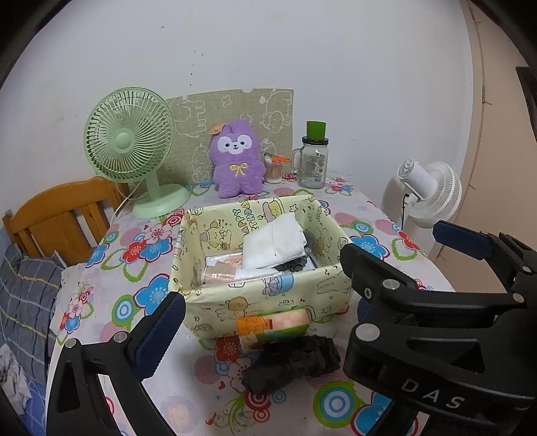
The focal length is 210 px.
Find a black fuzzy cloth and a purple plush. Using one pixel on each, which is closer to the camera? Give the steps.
Black fuzzy cloth: pixel (292, 364), depth ≈ 16.4 cm
Purple plush: pixel (237, 159), depth ≈ 49.3 cm
Compare the depths: 16.4 < 49.3
Answer: black fuzzy cloth
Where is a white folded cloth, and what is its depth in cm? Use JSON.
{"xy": [275, 243], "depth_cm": 26.5}
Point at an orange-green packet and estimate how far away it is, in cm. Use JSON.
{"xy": [272, 327], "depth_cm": 18.6}
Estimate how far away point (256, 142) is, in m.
0.524
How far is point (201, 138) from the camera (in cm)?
54.7
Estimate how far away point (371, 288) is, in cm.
7.6
